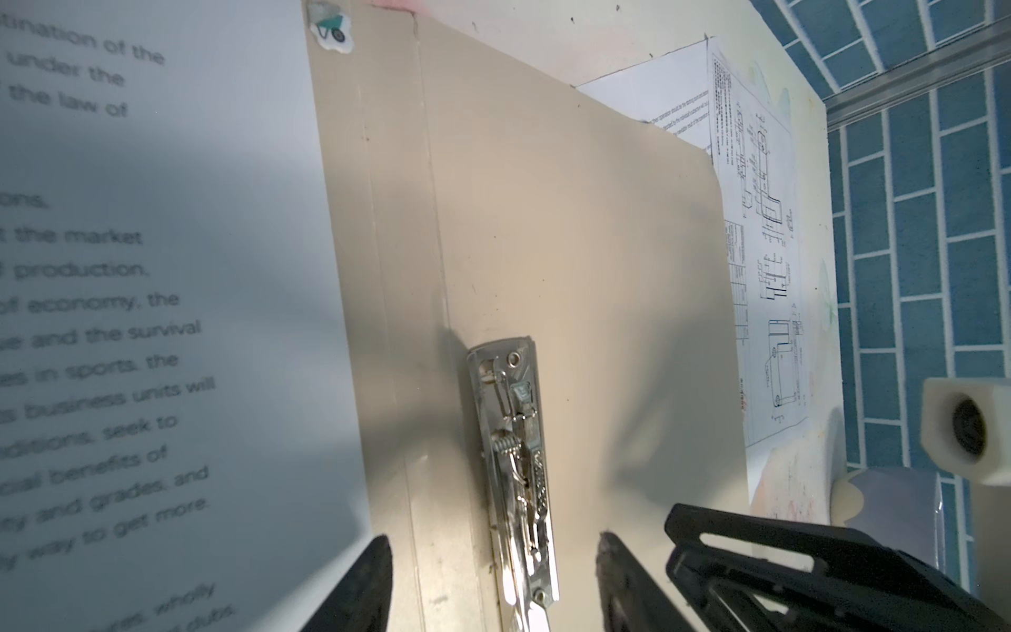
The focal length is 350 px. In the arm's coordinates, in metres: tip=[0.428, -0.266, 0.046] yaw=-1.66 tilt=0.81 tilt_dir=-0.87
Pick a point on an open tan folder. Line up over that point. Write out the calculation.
Open tan folder: at (574, 246)
Where the gripper would land: (437, 512)
Offset right in the image ≈ 0.069 m
Offset up in the image ≈ 0.097 m
Image right, in the arm's axes = (cos(yaw), sin(yaw)) = (cos(-1.66), sin(-1.66)) = (-0.089, -0.996)
Image up, in the arm's axes = (-sin(yaw), cos(yaw)) = (0.996, -0.089)
Move = offset right × image right + offset up × image up = 0.069 × (-0.089, -0.996) + 0.097 × (0.996, -0.089) = (0.090, -0.077) m
New position = tip + move = (0.428, -0.266) + (0.090, -0.077) = (0.518, -0.343) m
Distance to move = √(0.090² + (-0.077)²) = 0.118 m
Lined up to begin with (within 0.02 m)? 0.118 ≥ 0.02, so no
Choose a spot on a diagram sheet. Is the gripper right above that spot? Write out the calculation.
Diagram sheet: at (766, 246)
Where the gripper would land: (437, 512)
Offset right in the image ≈ 0.332 m
Offset up in the image ≈ 0.147 m
Image right, in the arm's axes = (cos(yaw), sin(yaw)) = (cos(-1.66), sin(-1.66)) = (-0.089, -0.996)
Image up, in the arm's axes = (-sin(yaw), cos(yaw)) = (0.996, -0.089)
Move = offset right × image right + offset up × image up = 0.332 × (-0.089, -0.996) + 0.147 × (0.996, -0.089) = (0.117, -0.344) m
New position = tip + move = (0.428, -0.266) + (0.117, -0.344) = (0.545, -0.610) m
Distance to move = √(0.117² + (-0.344)²) = 0.363 m
Lined up (within 0.02 m)? 0.363 ≥ 0.02, so no
